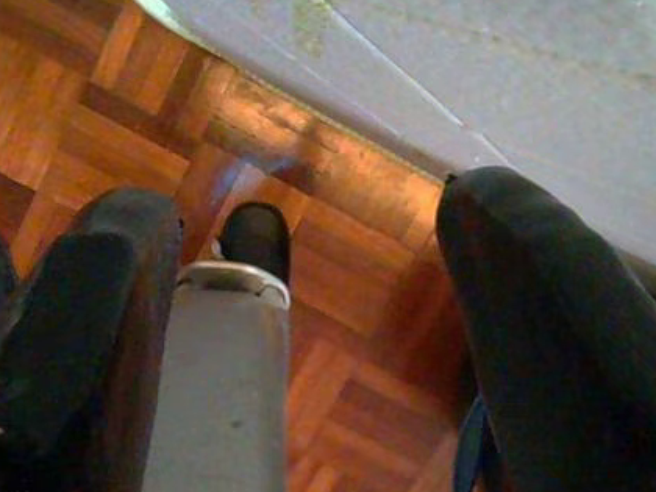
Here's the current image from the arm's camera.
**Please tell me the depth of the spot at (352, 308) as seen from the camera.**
65.1 cm

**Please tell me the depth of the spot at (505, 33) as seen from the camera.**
13.8 cm

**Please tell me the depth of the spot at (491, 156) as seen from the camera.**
25.9 cm

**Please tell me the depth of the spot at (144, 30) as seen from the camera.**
58.9 cm

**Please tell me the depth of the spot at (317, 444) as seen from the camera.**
67.6 cm

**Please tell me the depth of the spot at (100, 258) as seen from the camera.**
7.0 cm

